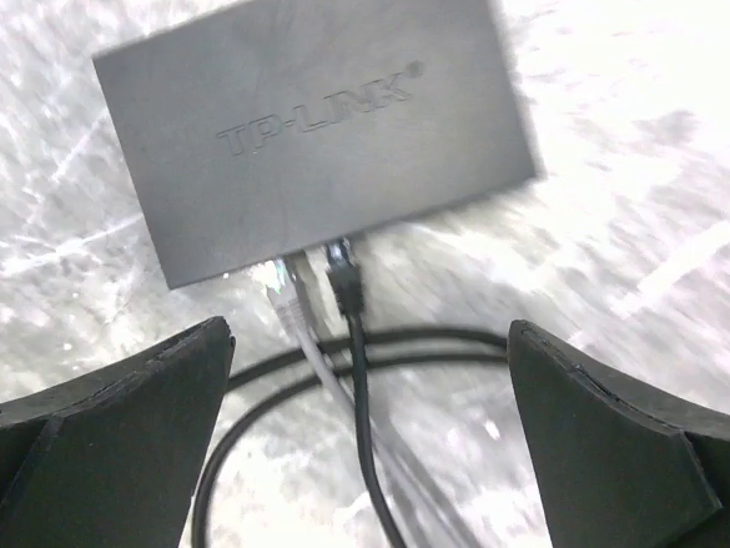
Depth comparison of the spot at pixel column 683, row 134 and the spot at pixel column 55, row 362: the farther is the spot at pixel column 55, row 362.
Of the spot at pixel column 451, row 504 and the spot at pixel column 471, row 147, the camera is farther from the spot at pixel column 451, row 504.
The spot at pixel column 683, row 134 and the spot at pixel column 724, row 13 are 5.0 cm apart.
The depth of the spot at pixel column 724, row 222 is 20.3 cm.
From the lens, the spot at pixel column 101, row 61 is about 20.0 cm away.
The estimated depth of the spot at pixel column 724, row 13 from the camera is 19.3 cm.
